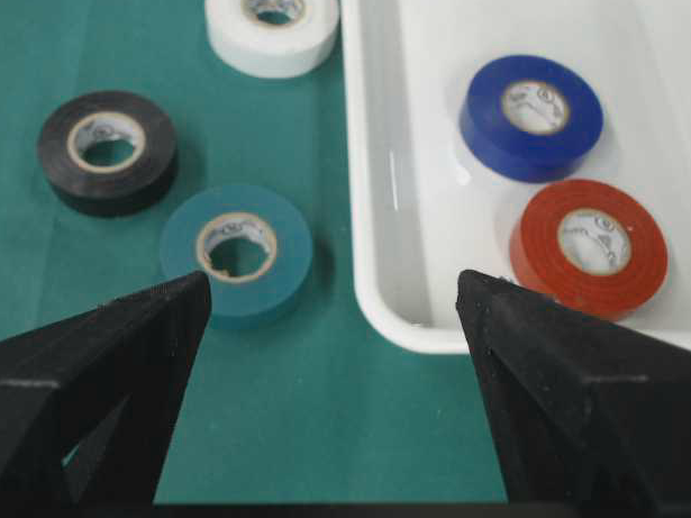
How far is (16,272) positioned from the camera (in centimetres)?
33.9

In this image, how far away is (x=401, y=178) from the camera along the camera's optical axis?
1.268 feet

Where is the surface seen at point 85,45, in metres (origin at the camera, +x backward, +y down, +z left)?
(-0.410, -0.120, 0.146)

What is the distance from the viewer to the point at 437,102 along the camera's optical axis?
16.32 inches

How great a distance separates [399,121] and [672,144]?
158 millimetres

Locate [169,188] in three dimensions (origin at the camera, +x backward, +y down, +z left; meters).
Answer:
(-0.368, -0.036, 0.089)

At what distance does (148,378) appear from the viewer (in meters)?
0.128

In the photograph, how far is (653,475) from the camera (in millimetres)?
77

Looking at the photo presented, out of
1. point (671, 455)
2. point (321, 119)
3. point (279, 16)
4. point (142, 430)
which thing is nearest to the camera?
point (671, 455)

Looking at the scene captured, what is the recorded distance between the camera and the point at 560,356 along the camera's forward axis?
0.098 metres

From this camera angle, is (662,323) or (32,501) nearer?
(32,501)

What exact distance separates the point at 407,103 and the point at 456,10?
8.5 cm

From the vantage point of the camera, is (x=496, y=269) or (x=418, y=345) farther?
(x=496, y=269)

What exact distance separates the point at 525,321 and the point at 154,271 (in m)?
0.262

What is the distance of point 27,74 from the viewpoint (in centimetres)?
39.6

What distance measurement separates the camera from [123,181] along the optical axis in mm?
348

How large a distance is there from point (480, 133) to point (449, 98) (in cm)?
4.3

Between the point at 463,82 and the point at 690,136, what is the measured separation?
133 millimetres

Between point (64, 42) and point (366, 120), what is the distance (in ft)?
0.609

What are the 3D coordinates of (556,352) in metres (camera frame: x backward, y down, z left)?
(-0.100, 0.013, -0.029)

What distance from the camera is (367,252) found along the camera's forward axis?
31.6 cm

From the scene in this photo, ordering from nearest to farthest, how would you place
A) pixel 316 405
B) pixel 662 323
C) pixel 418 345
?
pixel 418 345
pixel 316 405
pixel 662 323
